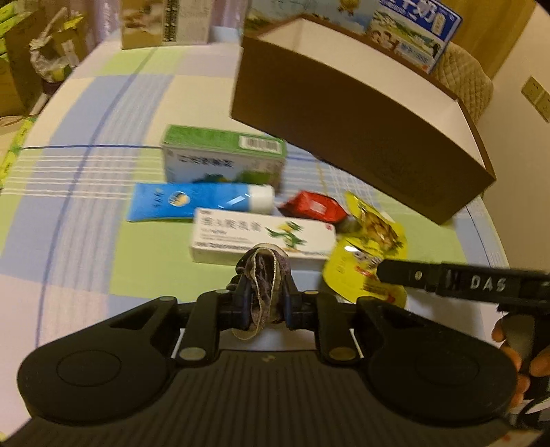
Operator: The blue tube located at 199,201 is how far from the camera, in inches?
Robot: roughly 9.4 in
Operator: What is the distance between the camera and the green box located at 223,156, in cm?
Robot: roughly 22.5 cm
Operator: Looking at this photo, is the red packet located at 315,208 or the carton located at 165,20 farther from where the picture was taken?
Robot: the carton
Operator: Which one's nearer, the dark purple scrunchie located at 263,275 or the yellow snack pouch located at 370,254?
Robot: the dark purple scrunchie
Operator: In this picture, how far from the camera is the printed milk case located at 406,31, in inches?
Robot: roughly 17.0 in
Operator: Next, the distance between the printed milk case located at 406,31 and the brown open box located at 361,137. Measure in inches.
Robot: roughly 18.2 in
